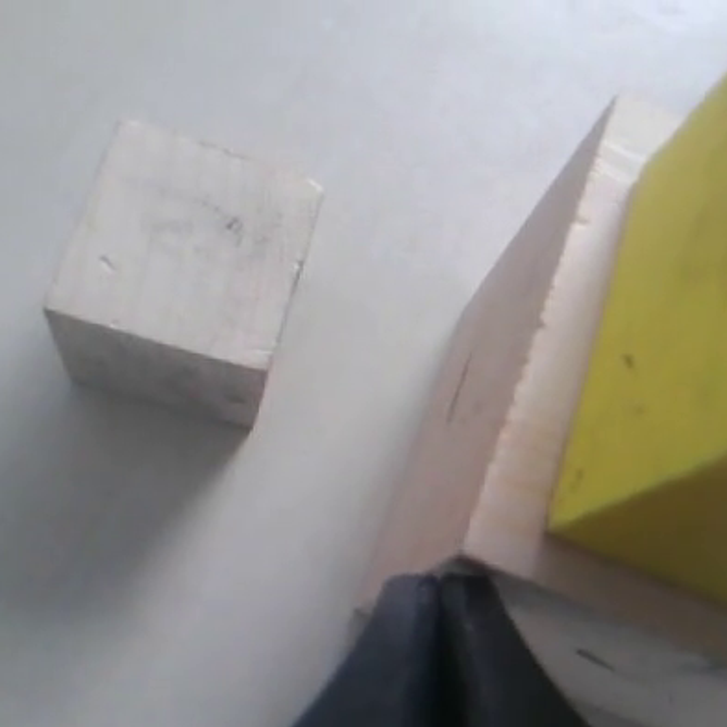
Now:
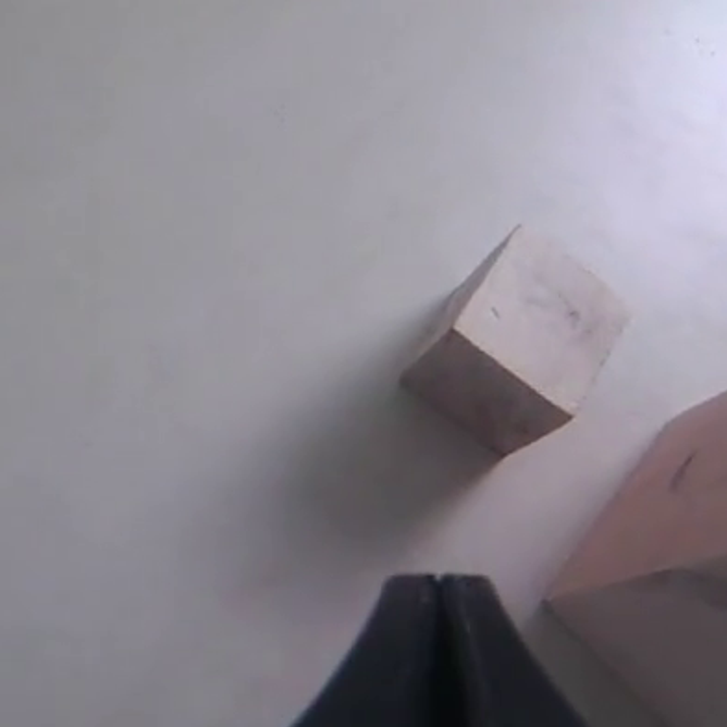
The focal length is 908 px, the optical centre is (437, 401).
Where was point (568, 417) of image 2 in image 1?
[262, 372]
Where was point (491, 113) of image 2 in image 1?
out of view
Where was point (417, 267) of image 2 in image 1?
[54, 217]
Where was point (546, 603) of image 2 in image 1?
[358, 612]
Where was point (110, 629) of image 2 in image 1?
out of view
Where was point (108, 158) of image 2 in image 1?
out of view
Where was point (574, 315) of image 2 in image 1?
[234, 226]
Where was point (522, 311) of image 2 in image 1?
[150, 249]
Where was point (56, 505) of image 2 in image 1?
out of view
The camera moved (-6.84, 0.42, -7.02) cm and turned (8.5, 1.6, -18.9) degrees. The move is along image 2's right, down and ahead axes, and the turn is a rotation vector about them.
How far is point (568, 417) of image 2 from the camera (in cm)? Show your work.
In image 1: (262, 372)
Lens distortion: small
With the camera's turn undone = (262, 372) rotated by (-8.5, -1.6, 18.9) degrees = (233, 445)
Parallax in x = 233 - 568 = -335 px
Pixels from centre = 233 - 437 = -204 px
Depth = (focal length * move right - pixels from centre * move ahead) / parallax = (908 * (-6.84) - (-204) * (-7.02)) / (-335) = (-6210.72 - 1432.08) / (-335) = -7642.8 / (-335) = 22.8 cm
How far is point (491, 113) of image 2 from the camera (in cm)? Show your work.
In image 1: out of view, so can't triangulate
Depth by eye ≈ 29.9 cm
